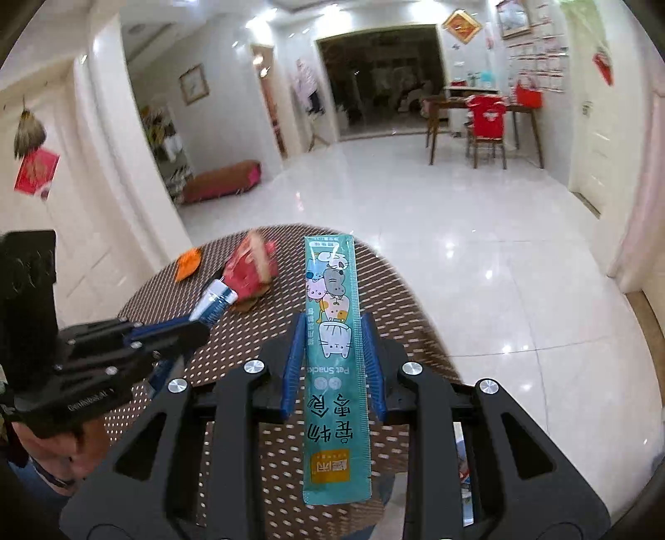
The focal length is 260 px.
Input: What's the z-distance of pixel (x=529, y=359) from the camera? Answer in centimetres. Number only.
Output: 77.3
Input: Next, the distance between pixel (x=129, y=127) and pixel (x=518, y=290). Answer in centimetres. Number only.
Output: 268.2
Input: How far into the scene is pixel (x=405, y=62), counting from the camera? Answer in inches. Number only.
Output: 155.2
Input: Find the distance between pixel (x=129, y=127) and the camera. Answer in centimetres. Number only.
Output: 125.0
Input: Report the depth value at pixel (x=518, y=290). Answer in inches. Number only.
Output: 41.9
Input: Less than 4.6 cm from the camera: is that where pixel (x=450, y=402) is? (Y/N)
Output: N
